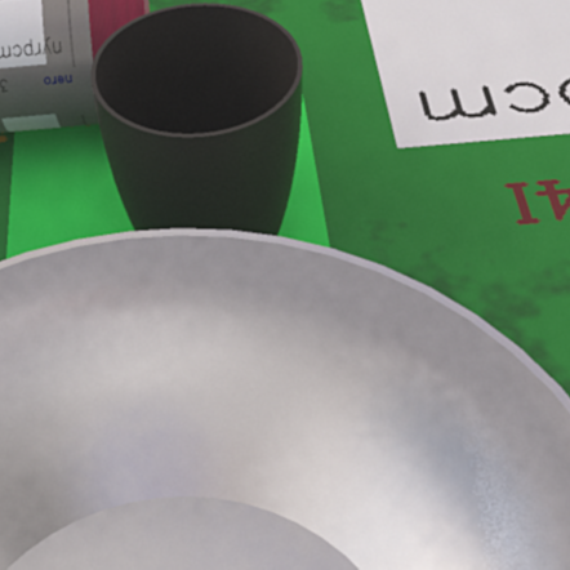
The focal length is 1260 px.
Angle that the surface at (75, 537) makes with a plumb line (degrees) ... 90 deg
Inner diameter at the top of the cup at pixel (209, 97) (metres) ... 0.05 m
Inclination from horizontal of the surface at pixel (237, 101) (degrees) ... 83 deg
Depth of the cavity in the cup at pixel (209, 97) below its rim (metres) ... 0.04 m
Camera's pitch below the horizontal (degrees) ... 48 deg
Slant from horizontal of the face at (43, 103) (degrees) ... 85 deg
